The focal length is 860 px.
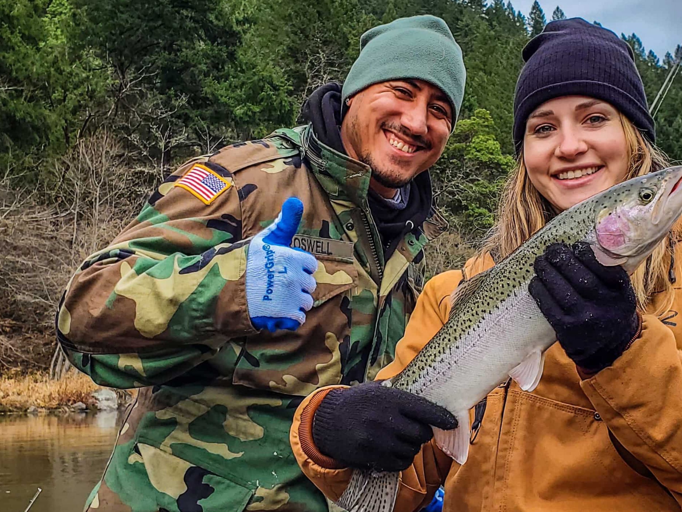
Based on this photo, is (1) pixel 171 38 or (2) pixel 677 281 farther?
(1) pixel 171 38

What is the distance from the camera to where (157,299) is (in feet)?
11.8

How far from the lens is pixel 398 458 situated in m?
3.08

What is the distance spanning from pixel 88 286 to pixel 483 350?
69.2 inches

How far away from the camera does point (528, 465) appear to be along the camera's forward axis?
2.97 m

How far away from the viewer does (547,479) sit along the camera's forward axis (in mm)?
2889

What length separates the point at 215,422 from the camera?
410cm

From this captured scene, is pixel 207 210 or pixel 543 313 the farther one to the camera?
pixel 207 210

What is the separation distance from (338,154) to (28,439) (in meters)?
19.4

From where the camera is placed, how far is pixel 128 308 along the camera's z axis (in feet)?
11.9

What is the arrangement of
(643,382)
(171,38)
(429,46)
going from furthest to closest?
(171,38) > (429,46) > (643,382)

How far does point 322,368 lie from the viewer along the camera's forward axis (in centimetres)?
424

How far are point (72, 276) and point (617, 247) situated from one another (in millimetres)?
2270

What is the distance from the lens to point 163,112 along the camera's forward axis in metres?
37.5

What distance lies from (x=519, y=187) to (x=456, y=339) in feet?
3.04

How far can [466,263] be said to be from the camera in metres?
3.74

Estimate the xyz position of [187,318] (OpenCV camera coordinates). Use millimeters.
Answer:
(-629, 259, 3610)

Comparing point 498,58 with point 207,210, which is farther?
point 498,58

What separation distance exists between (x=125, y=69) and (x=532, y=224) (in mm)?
38009

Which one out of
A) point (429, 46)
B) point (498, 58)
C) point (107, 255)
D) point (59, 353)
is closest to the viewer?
point (107, 255)

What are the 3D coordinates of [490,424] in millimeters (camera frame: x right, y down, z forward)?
(550, 620, 3147)

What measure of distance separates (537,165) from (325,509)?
200 centimetres

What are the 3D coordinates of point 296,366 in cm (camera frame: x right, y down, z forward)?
(-21, 53, 418)
